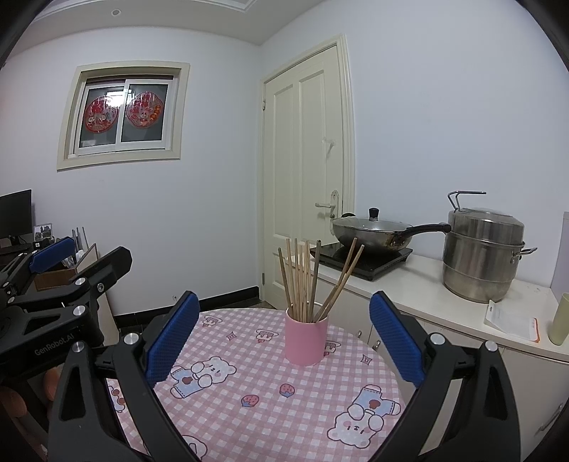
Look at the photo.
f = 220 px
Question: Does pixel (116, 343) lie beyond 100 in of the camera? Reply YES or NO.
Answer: NO.

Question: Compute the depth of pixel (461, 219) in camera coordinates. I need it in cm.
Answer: Around 45.6 cm.

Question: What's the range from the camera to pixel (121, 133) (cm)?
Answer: Looks like 122.4 cm.

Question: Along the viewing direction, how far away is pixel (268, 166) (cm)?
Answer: It's about 173.5 cm away.

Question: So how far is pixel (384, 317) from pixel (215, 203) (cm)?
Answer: I'd say 174.0 cm.

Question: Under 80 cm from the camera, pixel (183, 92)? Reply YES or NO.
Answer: NO.

